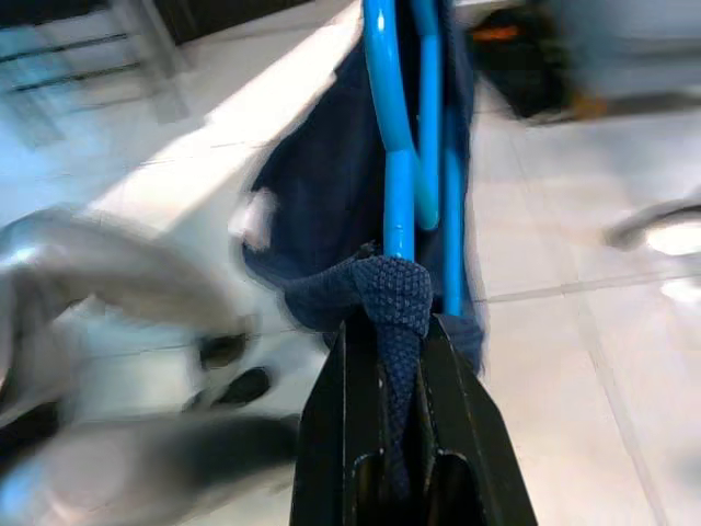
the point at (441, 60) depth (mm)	174
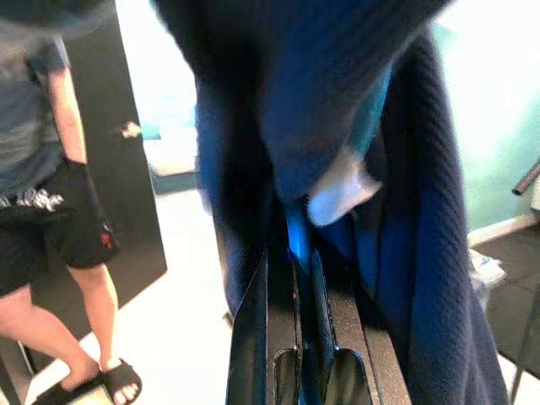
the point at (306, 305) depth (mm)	78
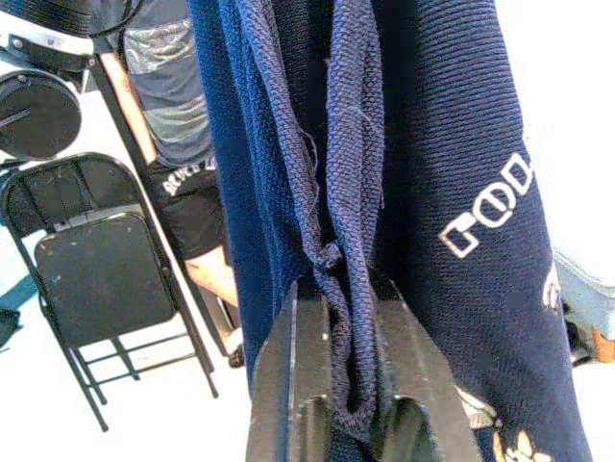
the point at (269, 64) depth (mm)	76
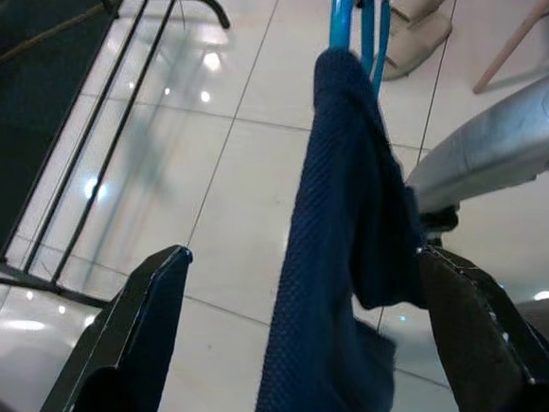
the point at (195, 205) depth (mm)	1042
